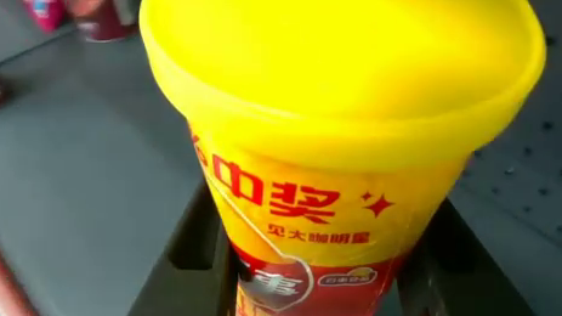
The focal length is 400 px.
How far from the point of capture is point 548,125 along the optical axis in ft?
0.877

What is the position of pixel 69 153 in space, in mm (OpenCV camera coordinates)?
(-184, -3, 351)

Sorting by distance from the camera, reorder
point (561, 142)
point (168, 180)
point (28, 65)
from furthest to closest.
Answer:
point (28, 65) > point (168, 180) > point (561, 142)

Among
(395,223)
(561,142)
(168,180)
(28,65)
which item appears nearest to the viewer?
(395,223)

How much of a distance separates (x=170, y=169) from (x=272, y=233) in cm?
28.6

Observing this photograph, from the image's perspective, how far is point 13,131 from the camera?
36.5cm

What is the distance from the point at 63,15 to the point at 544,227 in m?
0.530

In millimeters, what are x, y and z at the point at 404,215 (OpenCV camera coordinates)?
(21, 10, 68)

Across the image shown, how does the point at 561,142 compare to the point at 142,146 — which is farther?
the point at 142,146

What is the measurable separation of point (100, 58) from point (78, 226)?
8.16 inches

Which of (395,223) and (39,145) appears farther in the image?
(39,145)

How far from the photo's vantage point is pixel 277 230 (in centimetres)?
7.0

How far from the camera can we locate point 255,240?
0.250ft

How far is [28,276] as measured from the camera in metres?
0.279

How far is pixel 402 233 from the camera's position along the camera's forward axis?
0.241 feet

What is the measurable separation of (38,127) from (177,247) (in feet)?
1.147

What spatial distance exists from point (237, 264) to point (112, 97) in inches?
13.89

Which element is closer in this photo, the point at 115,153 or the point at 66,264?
the point at 66,264

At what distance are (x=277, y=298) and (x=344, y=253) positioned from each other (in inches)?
1.03

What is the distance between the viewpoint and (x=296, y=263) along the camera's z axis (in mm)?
77

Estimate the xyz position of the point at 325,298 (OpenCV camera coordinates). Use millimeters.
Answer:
(10, 32, 89)

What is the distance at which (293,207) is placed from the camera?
6.4 cm

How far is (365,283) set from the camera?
0.086 metres
